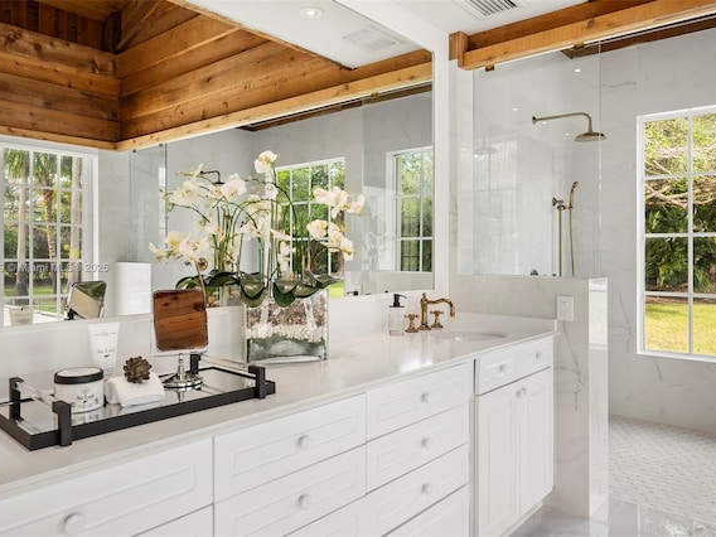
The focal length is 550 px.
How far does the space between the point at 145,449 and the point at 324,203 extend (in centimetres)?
128

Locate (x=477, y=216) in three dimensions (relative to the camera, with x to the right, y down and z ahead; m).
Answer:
(0.68, -0.30, 3.15)

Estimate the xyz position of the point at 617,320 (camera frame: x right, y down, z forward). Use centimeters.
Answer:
(205, 41, 441)

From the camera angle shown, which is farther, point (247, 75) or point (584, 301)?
point (584, 301)

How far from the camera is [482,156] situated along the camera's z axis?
3159 millimetres

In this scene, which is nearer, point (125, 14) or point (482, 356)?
point (125, 14)

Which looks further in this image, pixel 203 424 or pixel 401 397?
pixel 401 397

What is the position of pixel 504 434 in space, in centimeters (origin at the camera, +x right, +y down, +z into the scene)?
(61, 69, 231)

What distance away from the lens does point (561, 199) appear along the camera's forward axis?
3.23m

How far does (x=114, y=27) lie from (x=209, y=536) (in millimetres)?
1415

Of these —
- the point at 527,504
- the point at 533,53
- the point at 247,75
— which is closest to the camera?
the point at 247,75

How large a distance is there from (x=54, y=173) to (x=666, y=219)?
4.45 meters

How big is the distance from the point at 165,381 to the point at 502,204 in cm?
233

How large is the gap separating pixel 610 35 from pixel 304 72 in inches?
61.4

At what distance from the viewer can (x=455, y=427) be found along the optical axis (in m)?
2.02

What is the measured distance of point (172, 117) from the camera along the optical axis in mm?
1772

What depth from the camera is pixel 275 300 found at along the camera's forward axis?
1843 millimetres

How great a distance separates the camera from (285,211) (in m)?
2.06

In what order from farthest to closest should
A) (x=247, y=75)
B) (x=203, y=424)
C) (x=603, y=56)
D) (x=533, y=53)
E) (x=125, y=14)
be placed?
1. (x=603, y=56)
2. (x=533, y=53)
3. (x=247, y=75)
4. (x=125, y=14)
5. (x=203, y=424)

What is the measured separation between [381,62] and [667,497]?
267 centimetres

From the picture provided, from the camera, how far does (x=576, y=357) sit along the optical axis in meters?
2.70

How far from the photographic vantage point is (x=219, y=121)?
1.91 meters

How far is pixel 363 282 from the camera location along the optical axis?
256 centimetres
